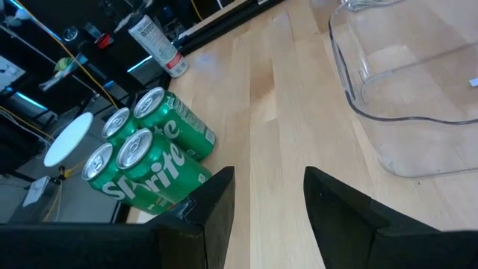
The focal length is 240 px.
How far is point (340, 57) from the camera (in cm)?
36.1
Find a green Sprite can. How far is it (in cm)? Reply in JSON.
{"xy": [101, 174], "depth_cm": 29.7}
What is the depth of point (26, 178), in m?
3.32
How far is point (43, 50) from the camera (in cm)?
368.3
